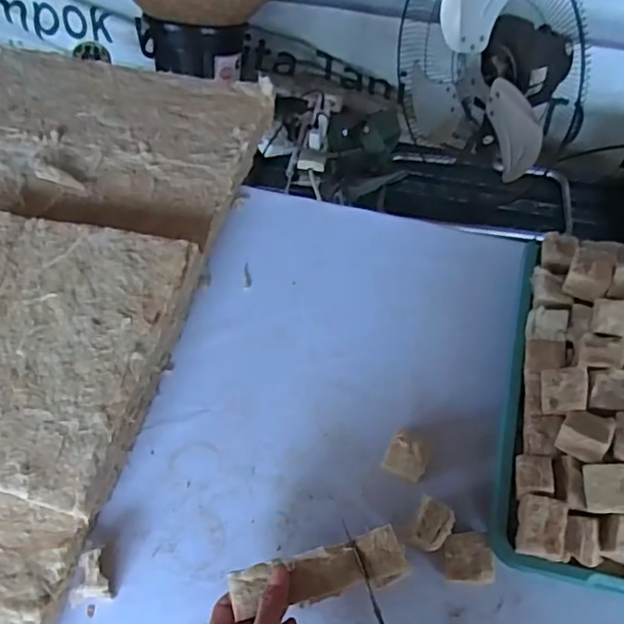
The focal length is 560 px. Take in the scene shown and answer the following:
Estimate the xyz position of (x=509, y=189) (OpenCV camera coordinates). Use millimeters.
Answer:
(405, -240, 1198)

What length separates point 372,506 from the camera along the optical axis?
507 millimetres

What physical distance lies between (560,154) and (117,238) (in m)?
1.210

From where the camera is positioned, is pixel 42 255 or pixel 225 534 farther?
pixel 42 255

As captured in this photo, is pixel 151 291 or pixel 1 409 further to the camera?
pixel 151 291

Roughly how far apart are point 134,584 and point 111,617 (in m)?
0.032

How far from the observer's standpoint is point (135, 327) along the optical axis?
0.553 m

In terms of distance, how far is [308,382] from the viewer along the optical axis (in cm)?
57.9

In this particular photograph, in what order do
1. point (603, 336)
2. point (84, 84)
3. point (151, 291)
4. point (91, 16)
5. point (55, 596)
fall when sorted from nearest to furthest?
point (55, 596)
point (603, 336)
point (151, 291)
point (84, 84)
point (91, 16)

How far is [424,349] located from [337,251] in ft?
0.519

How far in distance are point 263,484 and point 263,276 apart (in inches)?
9.46

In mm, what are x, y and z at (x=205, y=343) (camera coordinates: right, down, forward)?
(-114, 38, 608)

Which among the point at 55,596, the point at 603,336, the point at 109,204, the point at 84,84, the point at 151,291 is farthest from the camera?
the point at 84,84

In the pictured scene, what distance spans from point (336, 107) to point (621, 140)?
0.682 meters

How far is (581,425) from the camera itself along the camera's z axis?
1.505 feet

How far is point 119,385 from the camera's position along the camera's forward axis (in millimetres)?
522

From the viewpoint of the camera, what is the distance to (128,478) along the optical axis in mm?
530

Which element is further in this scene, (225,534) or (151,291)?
(151,291)

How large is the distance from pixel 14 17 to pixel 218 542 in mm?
1653

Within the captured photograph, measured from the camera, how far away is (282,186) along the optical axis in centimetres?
134.1

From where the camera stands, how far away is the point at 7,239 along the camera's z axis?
2.017ft

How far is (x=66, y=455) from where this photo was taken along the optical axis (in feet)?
1.595

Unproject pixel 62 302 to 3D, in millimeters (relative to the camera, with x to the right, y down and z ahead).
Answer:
(-247, -4, 571)
